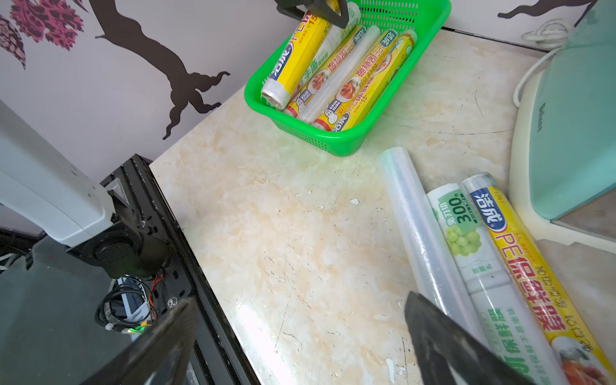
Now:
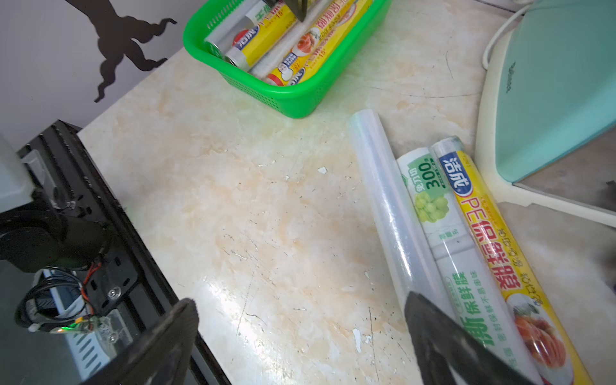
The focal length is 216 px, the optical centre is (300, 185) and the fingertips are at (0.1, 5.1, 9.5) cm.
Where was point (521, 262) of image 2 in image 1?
[565, 303]
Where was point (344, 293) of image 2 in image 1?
[377, 321]
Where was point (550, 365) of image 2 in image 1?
out of view
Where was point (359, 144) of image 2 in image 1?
[389, 178]
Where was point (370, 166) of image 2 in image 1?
[400, 199]
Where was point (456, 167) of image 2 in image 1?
[488, 202]
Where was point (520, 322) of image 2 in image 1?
[569, 368]
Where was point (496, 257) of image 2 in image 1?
[536, 295]
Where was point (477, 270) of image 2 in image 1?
[514, 307]
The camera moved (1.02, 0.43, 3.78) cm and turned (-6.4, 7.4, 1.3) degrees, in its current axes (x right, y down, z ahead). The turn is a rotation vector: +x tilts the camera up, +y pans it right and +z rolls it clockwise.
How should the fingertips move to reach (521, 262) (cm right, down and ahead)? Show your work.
Match in image 1: (565, 303)
Lens distortion: small
With the camera's turn undone = (565, 303) rotated by (6.4, -7.4, -1.3) degrees = (497, 256)
Shift in x = 497 - 521 = -24 px
Pixels from centre = 497 - 300 = 197 px
Depth = (focal length * move right - pixels from centre * move ahead) / shift = (216 * 1.02 - 197 * 3.78) / (-24) = (220.32 - 744.66) / (-24) = -524.34 / (-24) = 21.8 cm
Right of the camera: about 22.4 cm
Down from the camera: about 7.4 cm
Offset = (right, down, depth) - fingertips = (22.4, 7.4, 21.8) - (0.1, 5.1, 9.5) = (22.3, 2.3, 12.3) cm
Would the fingertips close on that exact spot? no
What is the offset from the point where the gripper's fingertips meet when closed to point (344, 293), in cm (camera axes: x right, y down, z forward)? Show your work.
Match in image 1: (377, 321)
Lens distortion: small
With the camera's turn undone = (377, 321) rotated by (6.4, -7.4, -1.3) degrees = (346, 284)
Shift in y = 284 - 293 = -9 px, too small to triangulate
Depth by eye: about 26.6 cm
Right of the camera: about 5.5 cm
Down from the camera: about 12.4 cm
Offset = (right, down, depth) - fingertips = (5.5, 12.4, 26.6) - (0.1, 5.1, 9.5) = (5.4, 7.3, 17.1) cm
Would the fingertips close on that exact spot? no
